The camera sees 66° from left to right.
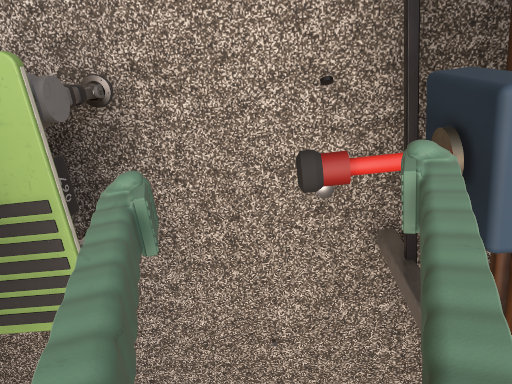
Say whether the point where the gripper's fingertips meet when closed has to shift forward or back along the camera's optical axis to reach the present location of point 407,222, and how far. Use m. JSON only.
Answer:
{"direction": "back", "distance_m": 0.041}

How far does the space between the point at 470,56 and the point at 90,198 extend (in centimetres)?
124.3

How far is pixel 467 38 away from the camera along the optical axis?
1100 millimetres

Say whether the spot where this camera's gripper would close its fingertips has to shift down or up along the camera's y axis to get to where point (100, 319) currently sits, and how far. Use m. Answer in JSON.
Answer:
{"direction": "down", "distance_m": 0.037}

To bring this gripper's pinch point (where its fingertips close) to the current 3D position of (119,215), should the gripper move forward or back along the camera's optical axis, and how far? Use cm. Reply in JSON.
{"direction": "back", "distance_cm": 4.9}

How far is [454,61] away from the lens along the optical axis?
3.682 ft

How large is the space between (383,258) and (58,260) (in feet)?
3.27

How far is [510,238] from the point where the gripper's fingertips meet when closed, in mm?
196

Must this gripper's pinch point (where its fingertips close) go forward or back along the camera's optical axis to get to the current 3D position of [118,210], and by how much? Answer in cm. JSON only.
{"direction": "back", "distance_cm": 4.4}

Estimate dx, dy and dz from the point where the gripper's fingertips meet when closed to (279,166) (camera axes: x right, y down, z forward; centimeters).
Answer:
(6.3, -7.9, 102.3)

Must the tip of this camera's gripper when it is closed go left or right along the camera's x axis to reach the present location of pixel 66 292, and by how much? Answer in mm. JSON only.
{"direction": "left", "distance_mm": 71}

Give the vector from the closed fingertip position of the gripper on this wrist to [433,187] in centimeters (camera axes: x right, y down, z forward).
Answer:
(6.5, 0.0, -6.5)

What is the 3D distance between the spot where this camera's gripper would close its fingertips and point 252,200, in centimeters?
106.9

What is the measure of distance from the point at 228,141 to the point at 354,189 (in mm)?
428

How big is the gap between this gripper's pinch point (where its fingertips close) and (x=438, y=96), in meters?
0.23

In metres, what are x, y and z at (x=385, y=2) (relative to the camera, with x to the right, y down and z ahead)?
(0.352, -0.515, 1.080)

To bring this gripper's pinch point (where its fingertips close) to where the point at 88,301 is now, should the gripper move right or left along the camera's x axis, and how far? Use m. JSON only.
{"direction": "left", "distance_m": 0.061}

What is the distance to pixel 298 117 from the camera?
120.0 cm

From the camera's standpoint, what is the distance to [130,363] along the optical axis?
0.386 ft

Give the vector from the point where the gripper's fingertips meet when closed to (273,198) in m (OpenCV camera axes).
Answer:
(0.046, 0.023, 1.062)
